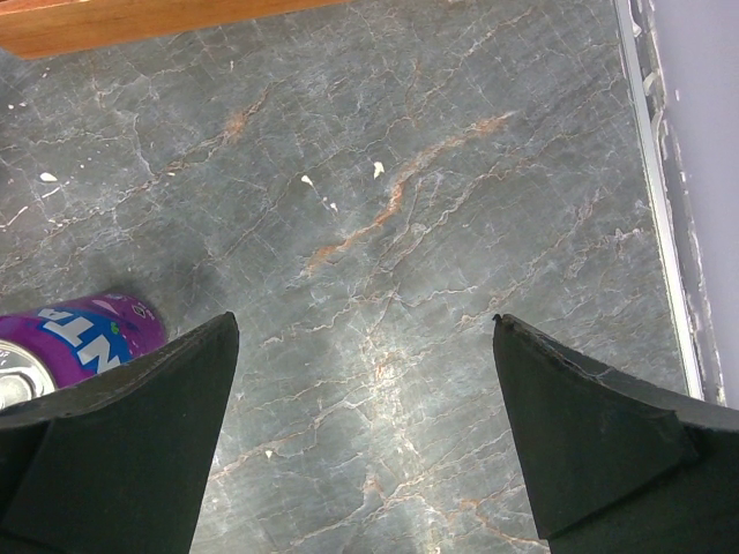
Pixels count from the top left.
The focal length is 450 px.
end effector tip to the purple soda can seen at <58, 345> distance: 0.14 m.
